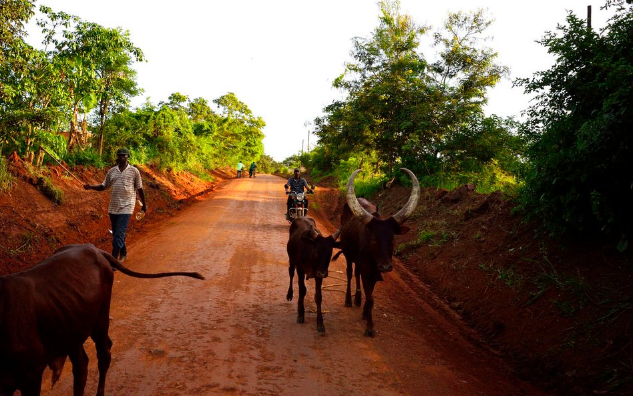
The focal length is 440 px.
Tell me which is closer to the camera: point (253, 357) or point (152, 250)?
point (253, 357)

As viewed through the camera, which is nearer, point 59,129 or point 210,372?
point 210,372

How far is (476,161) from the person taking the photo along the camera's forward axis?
51.3 ft

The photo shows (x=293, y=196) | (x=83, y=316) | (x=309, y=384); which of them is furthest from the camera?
(x=293, y=196)

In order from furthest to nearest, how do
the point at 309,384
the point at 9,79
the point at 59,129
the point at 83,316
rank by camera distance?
the point at 59,129 > the point at 9,79 > the point at 309,384 > the point at 83,316

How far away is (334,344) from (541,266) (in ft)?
12.4

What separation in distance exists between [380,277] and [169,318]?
2823 mm

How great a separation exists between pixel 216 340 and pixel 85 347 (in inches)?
53.4

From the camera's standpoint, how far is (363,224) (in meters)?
5.99

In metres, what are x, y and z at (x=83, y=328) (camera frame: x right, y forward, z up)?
(-1.83, 3.41, -1.02)

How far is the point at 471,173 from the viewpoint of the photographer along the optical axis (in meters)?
15.8

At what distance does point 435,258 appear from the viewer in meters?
9.67

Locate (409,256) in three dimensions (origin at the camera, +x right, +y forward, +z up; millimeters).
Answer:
(2281, 10656, -1439)

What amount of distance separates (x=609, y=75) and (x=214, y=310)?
585 cm

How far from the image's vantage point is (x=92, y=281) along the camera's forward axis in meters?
3.55

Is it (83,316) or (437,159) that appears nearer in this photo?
(83,316)

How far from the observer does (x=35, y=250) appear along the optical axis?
812 cm

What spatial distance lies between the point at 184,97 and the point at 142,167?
513 inches

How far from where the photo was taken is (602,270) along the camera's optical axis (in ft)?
19.5

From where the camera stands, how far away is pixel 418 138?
16188mm

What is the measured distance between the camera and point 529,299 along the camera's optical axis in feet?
21.0

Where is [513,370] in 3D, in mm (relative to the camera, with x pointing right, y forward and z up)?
(2377, 5242, -2075)

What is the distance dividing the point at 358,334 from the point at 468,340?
162 cm
